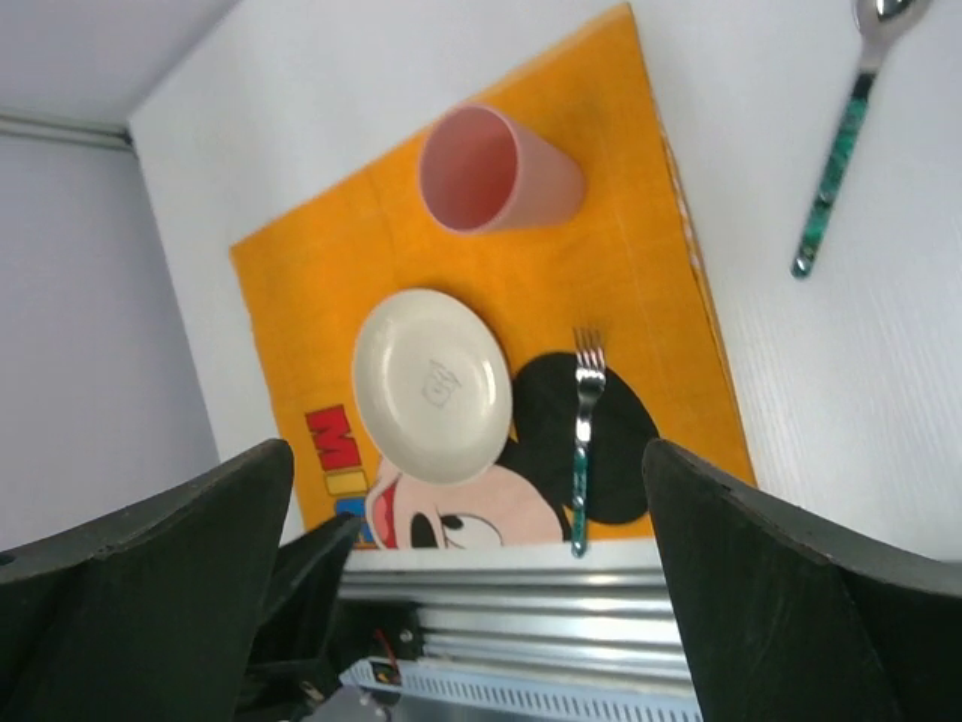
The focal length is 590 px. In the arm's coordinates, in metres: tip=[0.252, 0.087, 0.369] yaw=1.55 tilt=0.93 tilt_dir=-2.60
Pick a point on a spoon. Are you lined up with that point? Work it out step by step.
Spoon: at (880, 30)
Going straight down, the gripper lands at: (745, 345)
Error right in the picture ≈ 0.068 m
Error up in the picture ≈ 0.201 m
Picture right, in the arm's axes = (cos(yaw), sin(yaw)) = (cos(1.55), sin(1.55)) = (0.021, 1.000)
Picture up, in the arm's axes = (-sin(yaw), cos(yaw)) = (-1.000, 0.021)
Move = error right × picture right + error up × picture up = 0.068 × (0.021, 1.000) + 0.201 × (-1.000, 0.021) = (-0.200, 0.072) m
Goal = tip + move = (0.252, 0.087) + (-0.200, 0.072) = (0.052, 0.159) m
Distance to move = √((-0.200)² + 0.072²) = 0.213 m
Lined up (within 0.02 m)? 0.213 ≥ 0.02, so no
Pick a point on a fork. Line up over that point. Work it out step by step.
Fork: at (589, 349)
Going straight down, the gripper lands at: (745, 345)
Error right in the picture ≈ -0.124 m
Error up in the picture ≈ -0.012 m
Picture right, in the arm's axes = (cos(yaw), sin(yaw)) = (cos(1.55), sin(1.55)) = (0.021, 1.000)
Picture up, in the arm's axes = (-sin(yaw), cos(yaw)) = (-1.000, 0.021)
Move = error right × picture right + error up × picture up = -0.124 × (0.021, 1.000) + (-0.012) × (-1.000, 0.021) = (0.009, -0.124) m
Goal = tip + move = (0.252, 0.087) + (0.009, -0.124) = (0.261, -0.037) m
Distance to move = √(0.009² + (-0.124)²) = 0.124 m
Lined up before the move (within 0.02 m)? 0.124 ≥ 0.02, so no
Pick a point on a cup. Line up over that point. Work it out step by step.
Cup: at (489, 176)
Going straight down, the gripper lands at: (745, 345)
Error right in the picture ≈ -0.185 m
Error up in the picture ≈ 0.128 m
Picture right, in the arm's axes = (cos(yaw), sin(yaw)) = (cos(1.55), sin(1.55)) = (0.021, 1.000)
Picture up, in the arm's axes = (-sin(yaw), cos(yaw)) = (-1.000, 0.021)
Move = error right × picture right + error up × picture up = -0.185 × (0.021, 1.000) + 0.128 × (-1.000, 0.021) = (-0.132, -0.182) m
Goal = tip + move = (0.252, 0.087) + (-0.132, -0.182) = (0.120, -0.095) m
Distance to move = √((-0.132)² + (-0.182)²) = 0.225 m
Lined up before the move (within 0.02 m)? 0.225 ≥ 0.02, so no
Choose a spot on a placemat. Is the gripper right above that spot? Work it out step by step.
Placemat: at (617, 271)
Going straight down, the gripper lands at: (745, 345)
Error right in the picture ≈ -0.101 m
Error up in the picture ≈ 0.055 m
Picture right, in the arm's axes = (cos(yaw), sin(yaw)) = (cos(1.55), sin(1.55)) = (0.021, 1.000)
Picture up, in the arm's axes = (-sin(yaw), cos(yaw)) = (-1.000, 0.021)
Move = error right × picture right + error up × picture up = -0.101 × (0.021, 1.000) + 0.055 × (-1.000, 0.021) = (-0.057, -0.100) m
Goal = tip + move = (0.252, 0.087) + (-0.057, -0.100) = (0.195, -0.013) m
Distance to move = √((-0.057)² + (-0.100)²) = 0.115 m
Lined up (within 0.02 m)? 0.115 ≥ 0.02, so no
